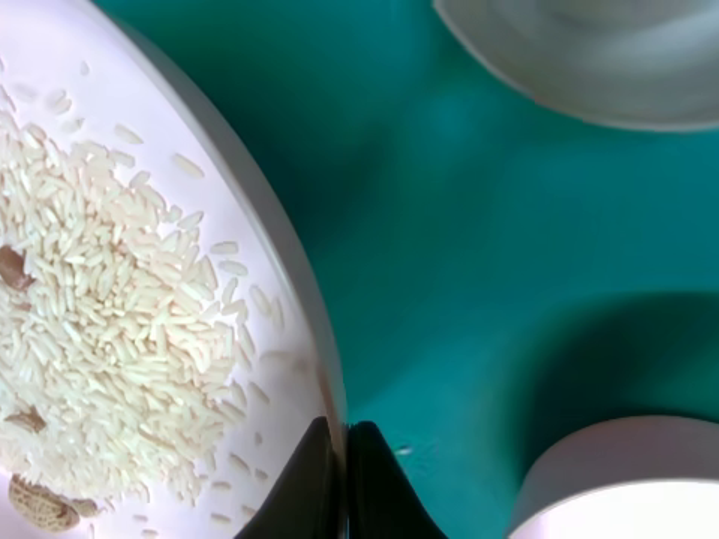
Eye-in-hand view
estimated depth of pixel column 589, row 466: 15.9 cm
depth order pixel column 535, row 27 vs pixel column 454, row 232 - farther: pixel column 454, row 232
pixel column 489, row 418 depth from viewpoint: 19.6 cm
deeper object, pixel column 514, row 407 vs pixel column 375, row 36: pixel column 514, row 407
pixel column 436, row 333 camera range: 19.0 cm
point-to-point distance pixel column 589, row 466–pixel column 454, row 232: 8.9 cm
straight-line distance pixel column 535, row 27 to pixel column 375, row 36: 5.0 cm
